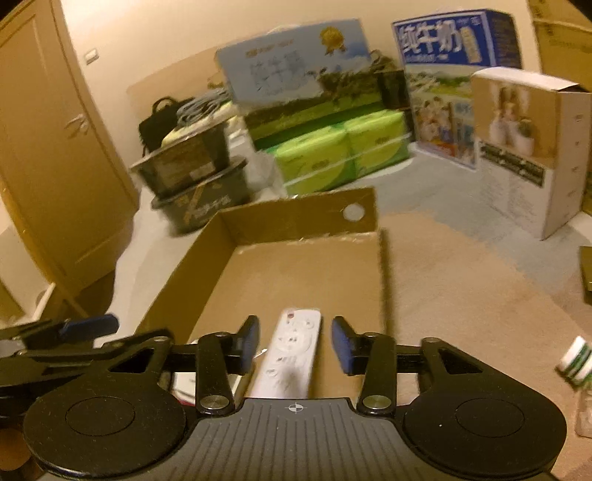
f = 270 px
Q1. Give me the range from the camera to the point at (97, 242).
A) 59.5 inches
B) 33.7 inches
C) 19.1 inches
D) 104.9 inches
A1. A)

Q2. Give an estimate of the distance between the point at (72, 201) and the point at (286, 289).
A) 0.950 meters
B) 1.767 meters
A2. B)

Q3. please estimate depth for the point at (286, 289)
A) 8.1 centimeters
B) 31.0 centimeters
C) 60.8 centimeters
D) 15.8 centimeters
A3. B)

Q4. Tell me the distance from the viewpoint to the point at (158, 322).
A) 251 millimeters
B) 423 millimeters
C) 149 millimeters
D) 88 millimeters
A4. A)

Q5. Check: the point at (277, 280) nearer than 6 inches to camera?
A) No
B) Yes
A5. A)

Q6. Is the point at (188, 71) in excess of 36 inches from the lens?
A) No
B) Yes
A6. B)

